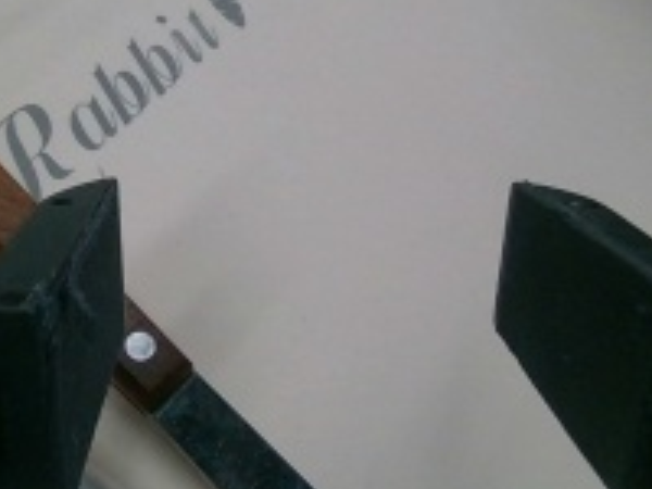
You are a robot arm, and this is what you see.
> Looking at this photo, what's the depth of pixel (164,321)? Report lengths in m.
Estimated at 0.149 metres.
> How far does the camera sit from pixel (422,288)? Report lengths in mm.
Around 179 millimetres.
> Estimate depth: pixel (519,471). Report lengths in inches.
Maybe 6.5 inches.
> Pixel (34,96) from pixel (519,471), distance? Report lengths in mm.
Around 142 millimetres, point to point.
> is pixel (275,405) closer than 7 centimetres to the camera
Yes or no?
No
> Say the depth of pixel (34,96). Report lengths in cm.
About 16.2 centimetres.
